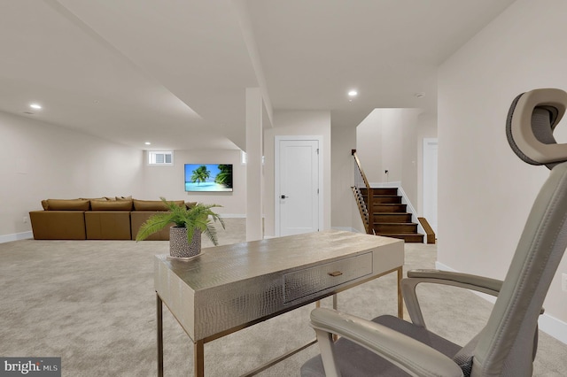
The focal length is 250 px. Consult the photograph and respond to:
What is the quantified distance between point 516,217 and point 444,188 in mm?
964

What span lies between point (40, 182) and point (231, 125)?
5.00 meters

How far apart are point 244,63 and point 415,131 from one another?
14.1ft

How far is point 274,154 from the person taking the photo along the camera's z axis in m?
5.08

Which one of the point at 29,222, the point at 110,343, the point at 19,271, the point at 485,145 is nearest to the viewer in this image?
the point at 110,343

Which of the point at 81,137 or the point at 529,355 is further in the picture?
the point at 81,137

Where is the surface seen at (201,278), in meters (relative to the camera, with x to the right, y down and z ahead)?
(-0.30, 0.33, 0.93)

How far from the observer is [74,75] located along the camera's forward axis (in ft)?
11.9

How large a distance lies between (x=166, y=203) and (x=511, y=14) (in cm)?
321

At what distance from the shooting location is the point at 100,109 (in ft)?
17.2

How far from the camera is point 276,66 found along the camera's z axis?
132 inches

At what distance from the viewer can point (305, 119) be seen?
514 cm

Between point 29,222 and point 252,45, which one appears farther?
point 29,222

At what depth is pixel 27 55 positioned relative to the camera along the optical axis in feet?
9.98

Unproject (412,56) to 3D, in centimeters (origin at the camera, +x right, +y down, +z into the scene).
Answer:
(157, -161, 307)

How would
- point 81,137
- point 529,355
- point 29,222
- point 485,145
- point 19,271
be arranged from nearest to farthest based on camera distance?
1. point 529,355
2. point 485,145
3. point 19,271
4. point 29,222
5. point 81,137

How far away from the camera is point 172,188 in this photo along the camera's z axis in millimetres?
10688

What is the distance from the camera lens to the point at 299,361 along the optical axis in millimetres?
1565

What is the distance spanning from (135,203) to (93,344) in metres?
4.19

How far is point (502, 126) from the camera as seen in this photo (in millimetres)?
2252

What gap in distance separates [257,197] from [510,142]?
9.38 ft

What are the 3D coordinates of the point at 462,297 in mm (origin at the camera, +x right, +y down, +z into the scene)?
(1782, 1092, 2518)
